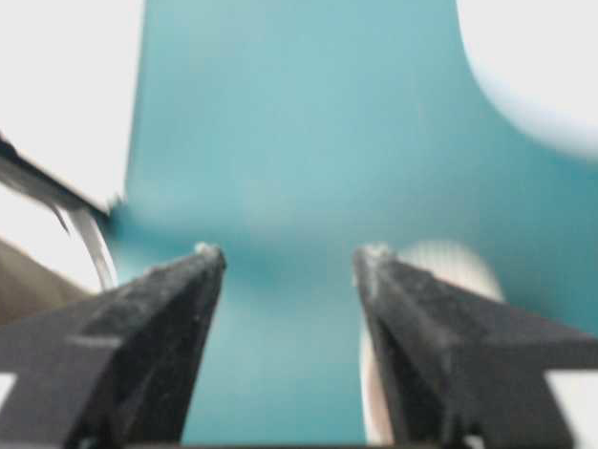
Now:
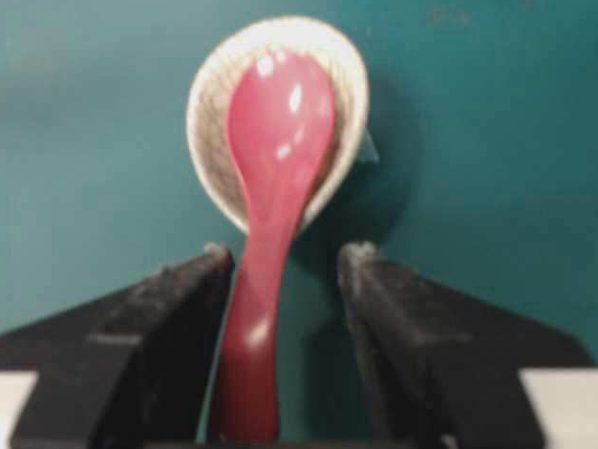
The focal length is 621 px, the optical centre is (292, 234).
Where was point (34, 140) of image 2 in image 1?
[245, 269]
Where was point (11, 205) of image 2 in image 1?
[226, 327]
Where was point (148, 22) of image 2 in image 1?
[341, 163]
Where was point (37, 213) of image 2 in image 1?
[244, 339]
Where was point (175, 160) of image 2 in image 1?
[347, 317]
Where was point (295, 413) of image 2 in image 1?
out of view
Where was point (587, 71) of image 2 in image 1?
out of view
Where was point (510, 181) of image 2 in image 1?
out of view
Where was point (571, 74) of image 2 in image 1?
out of view
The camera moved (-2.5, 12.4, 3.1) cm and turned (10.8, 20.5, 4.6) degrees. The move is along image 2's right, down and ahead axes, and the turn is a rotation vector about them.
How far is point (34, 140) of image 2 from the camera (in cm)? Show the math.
In image 1: (245, 269)
Lens distortion: small
Without the rotation = (245, 269) rotated by (-10.8, -20.5, -4.6) degrees = (7, 414)
Disparity in y = 414 − 140 = 274 px
Pixels from centre = 414 − 234 = 180 px
Depth = (focal length × move down − pixels from centre × move ahead) / disparity = (621 × 12.4 − 180 × 3.1) / 274 = (7700.4 − 558) / 274 = 7142.4 / 274 = 26.1 cm
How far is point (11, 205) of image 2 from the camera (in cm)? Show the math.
In image 1: (226, 327)
Lens distortion: small
Without the rotation = (226, 327) rotated by (-10.8, -20.5, -4.6) degrees = (-15, 487)
Disparity in y = 487 − 205 = 282 px
Pixels from centre = 487 − 234 = 253 px
Depth = (focal length × move down − pixels from centre × move ahead) / disparity = (621 × 12.4 − 253 × 3.1) / 282 = (7700.4 − 784.3) / 282 = 6916.1 / 282 = 24.5 cm
